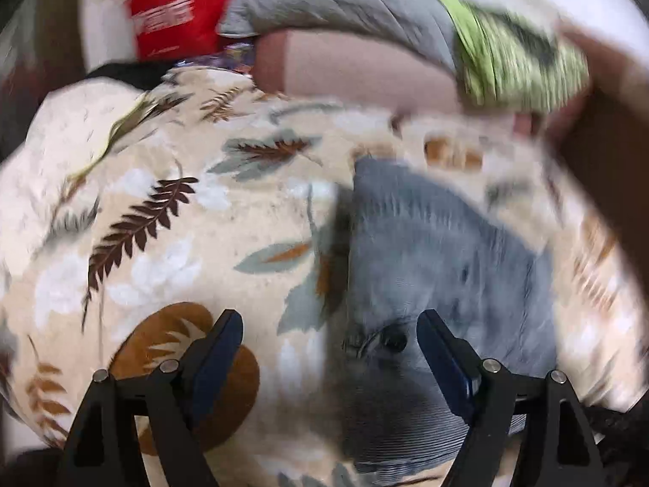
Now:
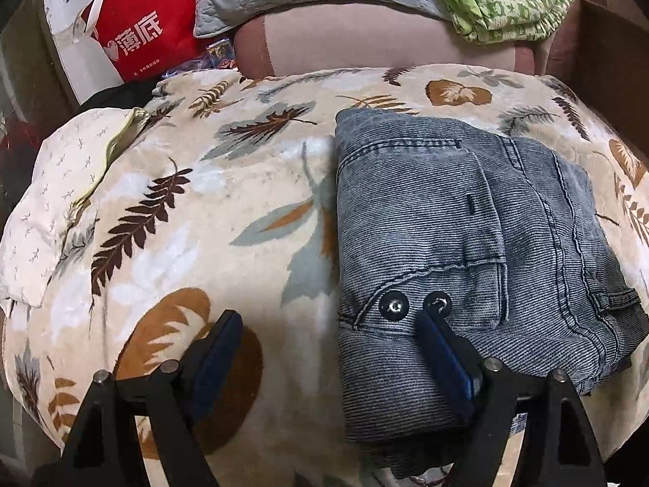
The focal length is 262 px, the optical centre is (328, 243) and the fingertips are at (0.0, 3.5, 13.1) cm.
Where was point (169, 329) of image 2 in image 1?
[170, 338]
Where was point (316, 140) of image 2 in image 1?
[322, 184]
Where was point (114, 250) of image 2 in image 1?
[114, 247]
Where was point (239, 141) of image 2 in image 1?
[247, 162]
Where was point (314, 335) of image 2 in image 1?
[304, 362]
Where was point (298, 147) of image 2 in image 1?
[305, 187]
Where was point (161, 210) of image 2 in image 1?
[163, 215]
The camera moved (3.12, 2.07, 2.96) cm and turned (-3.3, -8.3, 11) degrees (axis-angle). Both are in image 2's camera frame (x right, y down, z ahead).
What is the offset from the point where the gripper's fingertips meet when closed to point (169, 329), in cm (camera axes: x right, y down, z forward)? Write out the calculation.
Match in image 1: (170, 338)
Lens distortion: large, but it has little effect on this depth
Corrected for the turn = (170, 338) rotated by (3.3, 8.3, -11) degrees = (238, 338)
Shift in x = 238 − 169 = 69 px
Pixels from centre = 238 − 328 = -90 px
Depth = (focal length × move right − pixels from centre × move ahead) / shift = (262 × 3.12 − (-90) × 2.96) / 69 = (817.44 − (-266.4)) / 69 = 1083.84 / 69 = 15.7 cm
Right of the camera ≈ -11.5 cm
Down from the camera ≈ 6.2 cm
From the fingertips = (right, down, depth) − fingertips = (-11.5, 6.2, 15.7) − (0.0, 3.5, 13.1) = (-11.5, 2.7, 2.6) cm
Between the fingers? no
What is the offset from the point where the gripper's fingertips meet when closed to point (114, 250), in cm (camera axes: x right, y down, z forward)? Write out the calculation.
Match in image 1: (114, 247)
Lens distortion: too large to triangulate
Depth ≈ 19.1 cm
Right of the camera ≈ -20.6 cm
Down from the camera ≈ 0.7 cm
From the fingertips = (right, down, depth) − fingertips = (-20.6, 0.7, 19.1) − (0.0, 3.5, 13.1) = (-20.6, -2.8, 6.0) cm
Between the fingers? no
